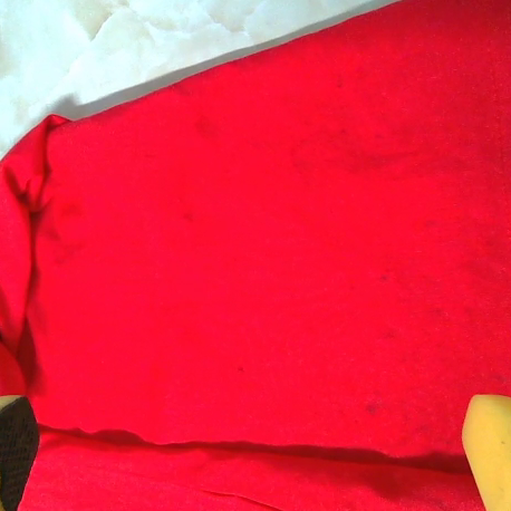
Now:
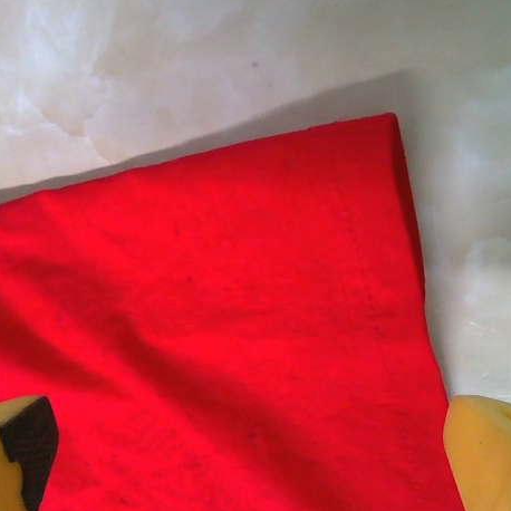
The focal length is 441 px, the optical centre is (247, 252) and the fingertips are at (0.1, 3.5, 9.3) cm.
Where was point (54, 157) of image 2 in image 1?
[215, 52]
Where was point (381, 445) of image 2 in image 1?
out of view
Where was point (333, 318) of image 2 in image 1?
[483, 148]
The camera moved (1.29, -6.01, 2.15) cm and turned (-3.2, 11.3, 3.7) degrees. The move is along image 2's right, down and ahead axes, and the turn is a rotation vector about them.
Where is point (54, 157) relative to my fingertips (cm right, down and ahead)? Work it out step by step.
In image 1: (215, 52)
Lens distortion: small
Corrected for the turn = (215, 52) rotated by (3.2, -11.3, -3.7) degrees = (108, 19)
Shift in y = 19 - 157 = -138 px
Pixels from centre = 19 - 252 = -233 px
Depth = (focal length × move down - pixels from centre × move ahead) / shift = (441 × (-6.01) - (-233) × 2.15) / (-138) = (-2650.41 - (-500.95)) / (-138) = -2149.46 / (-138) = 15.6 cm
Right of the camera = (x - centre x) × depth / focal length = (54 - 247) × 15.6 / 441 = -6.8 cm
Down from the camera = (y - centre y) × depth / focal length = (157 - 252) × 15.6 / 441 = -3.4 cm
From the fingertips = (right, down, depth) - fingertips = (-6.8, -3.4, 15.6) - (0.1, 3.5, 9.3) = (-6.9, -6.9, 6.3) cm
Between the fingers? no
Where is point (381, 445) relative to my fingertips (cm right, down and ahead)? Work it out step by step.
In image 1: out of view, so can't triangulate
Estimated depth ≈ 13.8 cm
Right of the camera = (x - centre x) × depth / focal length = (381 - 247) × 13.8 / 441 = 4.2 cm
Down from the camera = (y - centre y) × depth / focal length = (445 - 252) × 13.8 / 441 = 6.0 cm
From the fingertips = (right, down, depth) - fingertips = (4.2, 6.0, 13.8) - (0.1, 3.5, 9.3) = (4.1, 2.5, 4.5) cm
Between the fingers? no
